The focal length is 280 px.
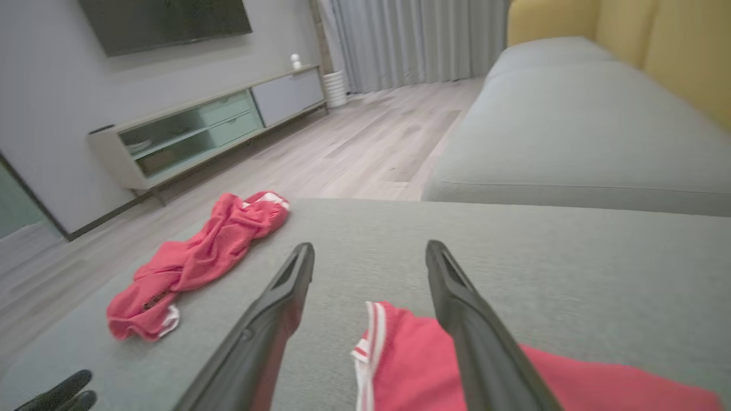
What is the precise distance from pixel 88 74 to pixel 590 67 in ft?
8.495

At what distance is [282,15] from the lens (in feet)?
9.042

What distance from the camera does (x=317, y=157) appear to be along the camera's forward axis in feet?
6.474

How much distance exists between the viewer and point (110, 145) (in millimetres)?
1594

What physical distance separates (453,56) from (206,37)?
8.242 feet

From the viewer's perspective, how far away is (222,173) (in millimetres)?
2135

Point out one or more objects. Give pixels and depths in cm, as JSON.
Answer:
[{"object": "garment", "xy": [422, 366], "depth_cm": 18.8}]

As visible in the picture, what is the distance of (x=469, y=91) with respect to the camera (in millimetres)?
2656

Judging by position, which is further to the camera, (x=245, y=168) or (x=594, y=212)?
(x=245, y=168)

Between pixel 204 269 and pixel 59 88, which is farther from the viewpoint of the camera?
pixel 59 88

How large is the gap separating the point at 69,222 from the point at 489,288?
236.3cm

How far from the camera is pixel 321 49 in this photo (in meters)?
3.201

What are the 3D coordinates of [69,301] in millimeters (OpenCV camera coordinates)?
(-1277, 317, 1154)

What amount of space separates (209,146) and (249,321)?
7.716 ft

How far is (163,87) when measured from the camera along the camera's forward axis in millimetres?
1963

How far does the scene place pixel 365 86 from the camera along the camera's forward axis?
150.48 inches

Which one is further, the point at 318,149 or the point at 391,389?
the point at 318,149

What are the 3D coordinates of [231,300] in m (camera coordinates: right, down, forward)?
(-0.162, 0.087, 0.335)
